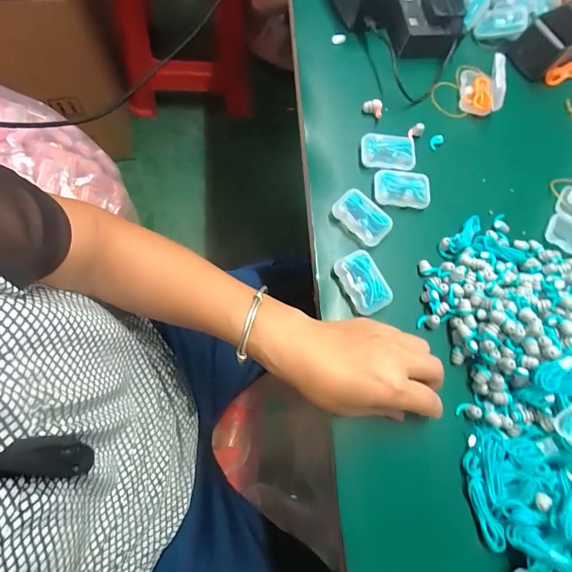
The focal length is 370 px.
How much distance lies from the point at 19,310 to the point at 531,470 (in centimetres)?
38.6

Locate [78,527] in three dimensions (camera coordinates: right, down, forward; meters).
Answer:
(-0.141, 0.162, 0.264)

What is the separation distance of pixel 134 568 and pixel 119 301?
232 millimetres

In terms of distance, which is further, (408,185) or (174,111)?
(174,111)

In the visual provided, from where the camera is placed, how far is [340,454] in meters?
0.348

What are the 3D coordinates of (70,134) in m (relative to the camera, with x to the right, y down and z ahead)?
(-0.405, -0.289, 0.677)

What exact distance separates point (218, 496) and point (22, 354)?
1.013 ft

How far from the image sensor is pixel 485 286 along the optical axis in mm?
329

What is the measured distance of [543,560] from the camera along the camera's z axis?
28.0 centimetres

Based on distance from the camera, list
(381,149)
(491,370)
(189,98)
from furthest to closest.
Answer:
1. (189,98)
2. (381,149)
3. (491,370)

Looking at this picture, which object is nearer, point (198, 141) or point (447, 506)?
point (447, 506)

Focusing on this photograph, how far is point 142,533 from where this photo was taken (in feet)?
1.087

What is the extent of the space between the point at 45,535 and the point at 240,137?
3.603ft

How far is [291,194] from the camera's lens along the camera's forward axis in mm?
1109

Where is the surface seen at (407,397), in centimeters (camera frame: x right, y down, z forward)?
(8.5, 7.5, 26.4)

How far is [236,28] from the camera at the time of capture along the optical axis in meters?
0.986

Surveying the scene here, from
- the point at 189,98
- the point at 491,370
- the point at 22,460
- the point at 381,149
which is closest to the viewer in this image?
the point at 22,460

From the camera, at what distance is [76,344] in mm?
270

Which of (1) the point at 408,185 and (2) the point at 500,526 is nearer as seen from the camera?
(2) the point at 500,526

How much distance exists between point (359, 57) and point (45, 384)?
43.2 cm

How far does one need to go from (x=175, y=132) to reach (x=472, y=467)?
3.992 feet

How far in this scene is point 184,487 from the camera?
1.220 ft

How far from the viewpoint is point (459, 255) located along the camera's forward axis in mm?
351
